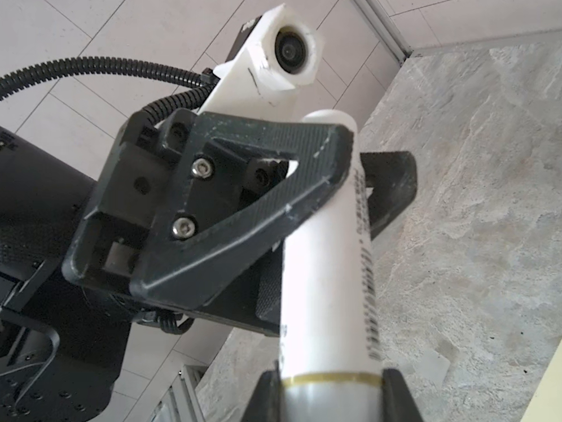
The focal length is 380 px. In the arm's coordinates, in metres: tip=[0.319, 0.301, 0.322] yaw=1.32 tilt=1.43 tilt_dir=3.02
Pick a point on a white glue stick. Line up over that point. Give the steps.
White glue stick: pixel (330, 351)
Spot straight below the gripper: below the image
Offset right in the image ≈ 0.012 m
Offset up in the image ≈ 0.003 m
Image right, in the arm's axes = (cos(yaw), sin(yaw)) = (cos(1.32), sin(1.32)) = (0.248, 0.969)
Image up, in the arm's axes = (-sin(yaw), cos(yaw)) = (-0.969, 0.248)
Move = offset right × image right + offset up × image up = 0.012 × (0.248, 0.969) + 0.003 × (-0.969, 0.248) = (0.000, 0.012) m
Target = tip + move = (0.319, 0.301) + (0.000, 0.012) = (0.319, 0.313) m
Length of the move = √(0.000² + 0.012²) = 0.012 m
Lined up already (within 0.02 m)? 0.012 < 0.02, so yes
